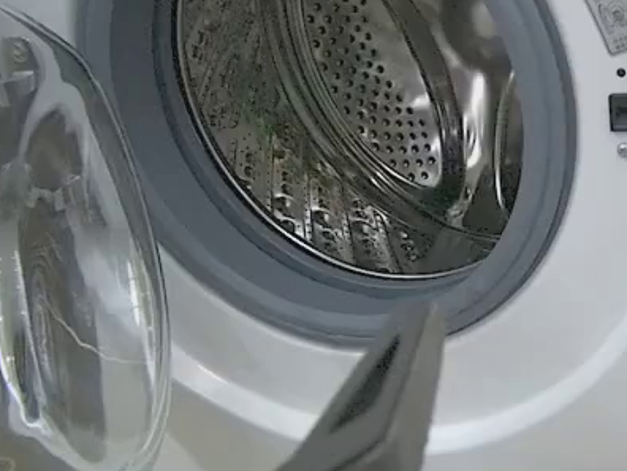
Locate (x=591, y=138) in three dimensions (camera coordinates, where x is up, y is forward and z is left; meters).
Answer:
(0.057, 0.427, -0.153)

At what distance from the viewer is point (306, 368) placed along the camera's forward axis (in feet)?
2.003

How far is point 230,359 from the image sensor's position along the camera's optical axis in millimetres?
644

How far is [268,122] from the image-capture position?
90.8 centimetres

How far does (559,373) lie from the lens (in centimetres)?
49.8

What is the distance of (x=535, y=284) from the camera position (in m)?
0.483

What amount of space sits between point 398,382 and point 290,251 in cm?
57.4

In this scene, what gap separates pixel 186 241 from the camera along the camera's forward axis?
0.618m

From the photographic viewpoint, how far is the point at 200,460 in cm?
68.8

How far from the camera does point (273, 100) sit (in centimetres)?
92.9

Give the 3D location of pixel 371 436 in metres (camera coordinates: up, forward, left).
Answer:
(-0.022, 0.088, -0.006)

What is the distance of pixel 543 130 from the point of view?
17.14 inches

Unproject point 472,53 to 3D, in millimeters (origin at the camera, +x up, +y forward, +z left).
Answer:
(197, 842, -167)
